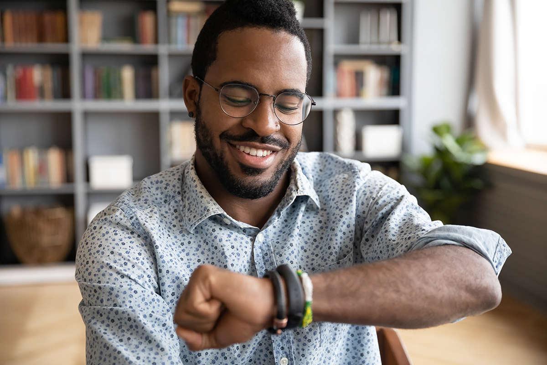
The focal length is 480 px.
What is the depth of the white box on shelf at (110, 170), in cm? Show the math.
Endpoints: (88, 171), (132, 171)
Real span ~ 35.6 cm
Apparent span = 132 - 88 = 44 px
Depth = focal length * real span / apparent span = 480 * 35.6 / 44 = 388.4 cm
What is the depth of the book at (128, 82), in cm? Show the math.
Endpoints: (127, 64), (127, 100)
Real span ~ 29.1 cm
Apparent span = 100 - 64 = 36 px
Depth = focal length * real span / apparent span = 480 * 29.1 / 36 = 388.0 cm
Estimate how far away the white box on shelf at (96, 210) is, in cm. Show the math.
Endpoints: (87, 224), (110, 201)
Real span ~ 26.4 cm
Apparent span = sqrt((110 - 87)**2 + (224 - 201)**2) = 33 px
Depth = focal length * real span / apparent span = 480 * 26.4 / 33 = 384.0 cm
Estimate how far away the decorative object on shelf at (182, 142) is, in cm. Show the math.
Endpoints: (179, 120), (180, 163)
Real span ~ 36.2 cm
Apparent span = sqrt((180 - 179)**2 + (163 - 120)**2) = 43 px
Depth = focal length * real span / apparent span = 480 * 36.2 / 43 = 404.1 cm
